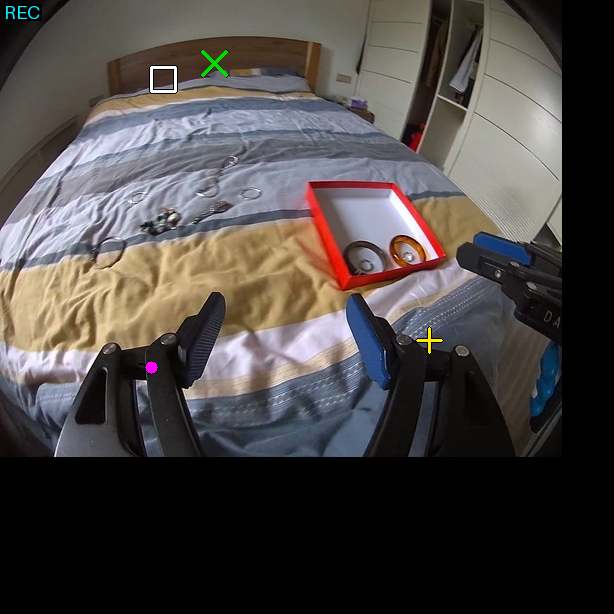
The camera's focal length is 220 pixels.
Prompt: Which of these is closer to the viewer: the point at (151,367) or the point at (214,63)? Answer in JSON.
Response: {"value": "point at (151,367)"}

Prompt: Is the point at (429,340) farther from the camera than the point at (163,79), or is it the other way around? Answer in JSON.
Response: {"value": "point at (163,79)"}

